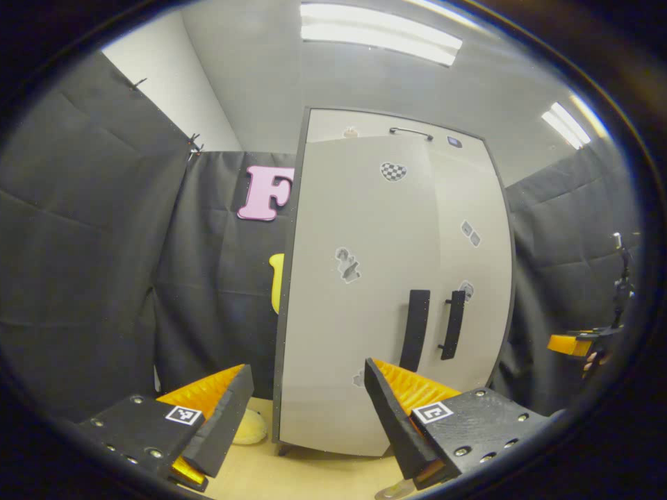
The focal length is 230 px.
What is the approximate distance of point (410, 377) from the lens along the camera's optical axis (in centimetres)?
11.0

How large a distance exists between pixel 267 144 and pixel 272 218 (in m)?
2.008

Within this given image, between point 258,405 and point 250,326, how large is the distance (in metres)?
0.480

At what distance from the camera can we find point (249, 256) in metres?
0.971

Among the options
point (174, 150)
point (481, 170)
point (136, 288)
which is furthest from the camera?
point (174, 150)

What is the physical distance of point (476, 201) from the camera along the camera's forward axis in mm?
443

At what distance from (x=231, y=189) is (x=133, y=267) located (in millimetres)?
655

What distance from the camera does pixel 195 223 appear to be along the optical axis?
0.928 meters

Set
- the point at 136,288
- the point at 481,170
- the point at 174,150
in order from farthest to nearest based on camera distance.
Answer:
the point at 174,150, the point at 136,288, the point at 481,170

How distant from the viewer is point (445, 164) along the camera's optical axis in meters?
0.457

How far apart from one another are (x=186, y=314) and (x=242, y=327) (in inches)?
10.87

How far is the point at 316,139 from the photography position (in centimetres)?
45.6

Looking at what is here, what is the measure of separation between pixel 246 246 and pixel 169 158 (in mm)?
717

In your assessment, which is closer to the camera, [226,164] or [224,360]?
[224,360]

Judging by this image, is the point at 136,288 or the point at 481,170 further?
the point at 136,288

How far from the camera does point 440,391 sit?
8.7cm

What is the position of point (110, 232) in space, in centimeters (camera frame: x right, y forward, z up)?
(-84.6, 52.7, 8.4)

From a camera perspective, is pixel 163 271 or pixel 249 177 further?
pixel 249 177

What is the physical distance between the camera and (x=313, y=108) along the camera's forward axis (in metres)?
0.490

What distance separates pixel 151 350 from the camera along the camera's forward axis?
26.41 inches

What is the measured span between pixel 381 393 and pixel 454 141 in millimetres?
650

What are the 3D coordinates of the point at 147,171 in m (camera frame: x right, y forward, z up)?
(-0.840, 0.699, 0.429)

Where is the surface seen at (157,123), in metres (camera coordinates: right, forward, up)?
(-0.839, 0.665, 0.740)
